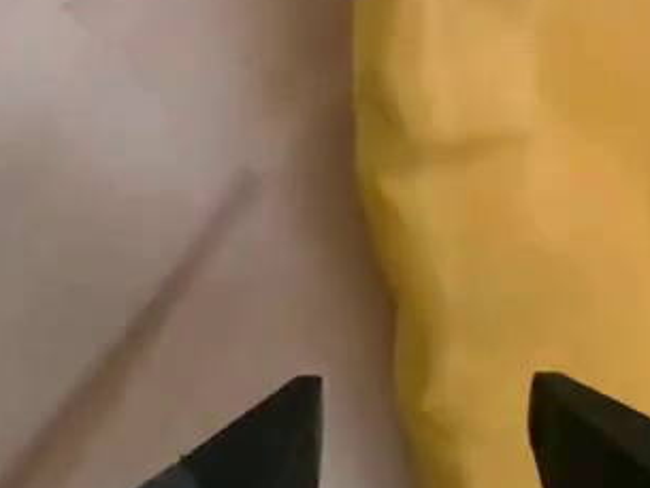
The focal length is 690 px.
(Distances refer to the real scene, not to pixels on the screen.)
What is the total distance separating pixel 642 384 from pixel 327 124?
3.67 inches

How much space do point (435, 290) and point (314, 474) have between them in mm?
44

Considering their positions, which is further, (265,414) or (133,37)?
(133,37)

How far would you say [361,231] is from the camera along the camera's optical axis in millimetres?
129

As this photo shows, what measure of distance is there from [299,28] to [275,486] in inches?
3.16

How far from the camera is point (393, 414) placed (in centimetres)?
13.3

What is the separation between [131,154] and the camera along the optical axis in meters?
0.113

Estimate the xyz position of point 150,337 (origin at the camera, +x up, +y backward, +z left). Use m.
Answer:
(-0.016, -0.115, 0.029)

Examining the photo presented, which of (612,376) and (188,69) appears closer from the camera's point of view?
(188,69)

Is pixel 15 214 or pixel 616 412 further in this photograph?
pixel 15 214

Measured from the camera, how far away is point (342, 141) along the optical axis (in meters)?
0.126

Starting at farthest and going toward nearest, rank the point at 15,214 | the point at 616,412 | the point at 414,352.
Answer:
the point at 414,352 → the point at 15,214 → the point at 616,412

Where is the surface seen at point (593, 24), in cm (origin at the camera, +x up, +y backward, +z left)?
(4.6, -14.3, -5.6)

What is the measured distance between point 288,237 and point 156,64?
0.035m

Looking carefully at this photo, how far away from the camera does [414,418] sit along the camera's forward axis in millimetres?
128

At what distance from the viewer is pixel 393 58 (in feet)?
0.379

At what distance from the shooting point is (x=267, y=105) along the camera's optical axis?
121 mm

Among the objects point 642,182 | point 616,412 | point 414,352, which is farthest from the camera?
point 642,182

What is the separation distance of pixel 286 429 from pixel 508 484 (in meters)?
0.072

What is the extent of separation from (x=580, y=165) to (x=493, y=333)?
0.137ft

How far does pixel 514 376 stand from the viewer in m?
0.135

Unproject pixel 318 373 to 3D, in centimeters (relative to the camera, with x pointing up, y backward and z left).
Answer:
(-2.4, -12.7, 0.1)

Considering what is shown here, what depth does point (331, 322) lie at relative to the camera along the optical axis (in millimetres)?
127
